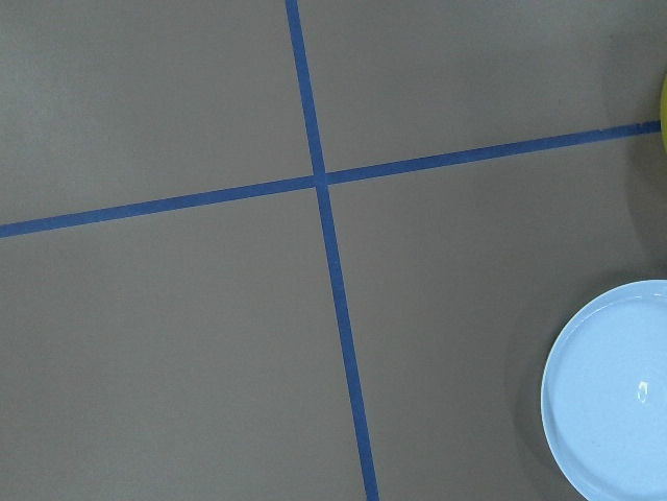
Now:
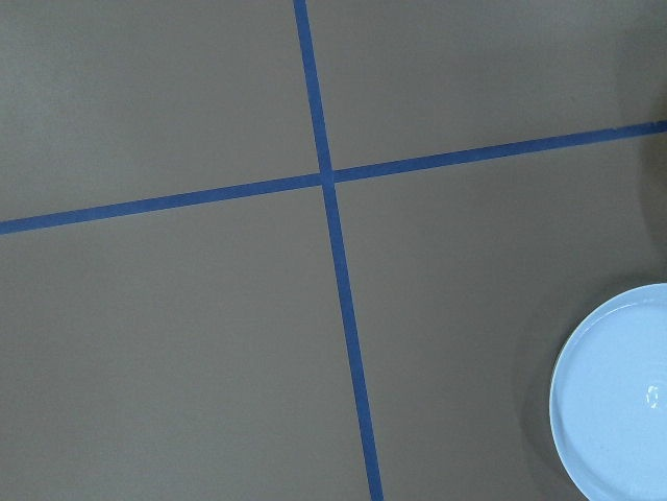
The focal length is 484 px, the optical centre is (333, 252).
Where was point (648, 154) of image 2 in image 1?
[635, 155]
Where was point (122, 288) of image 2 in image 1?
[120, 290]
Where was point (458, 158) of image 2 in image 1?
[448, 159]
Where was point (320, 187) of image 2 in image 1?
[314, 189]
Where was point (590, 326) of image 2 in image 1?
[580, 323]
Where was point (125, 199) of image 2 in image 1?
[123, 203]
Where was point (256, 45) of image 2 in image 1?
[251, 51]
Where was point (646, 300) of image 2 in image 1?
[635, 296]
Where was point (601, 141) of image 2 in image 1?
[588, 142]
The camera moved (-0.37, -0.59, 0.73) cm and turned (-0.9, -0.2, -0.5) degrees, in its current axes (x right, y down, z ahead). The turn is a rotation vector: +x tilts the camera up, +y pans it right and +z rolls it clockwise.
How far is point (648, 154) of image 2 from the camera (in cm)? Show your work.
Match in image 1: (635, 155)
Lens distortion: small
With the camera's turn undone = (635, 155) rotated by (0.9, 0.2, 0.5) degrees = (639, 150)
Shift in x = 639 - 648 = -9 px, too small to triangulate
Depth by eye ≈ 39.0 cm
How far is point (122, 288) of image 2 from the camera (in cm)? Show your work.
Match in image 1: (120, 290)
Lens distortion: small
With the camera's turn undone = (120, 290) rotated by (0.9, 0.2, 0.5) degrees = (122, 280)
Shift in y = 280 - 288 = -8 px, too small to triangulate
Depth by eye ≈ 38.7 cm
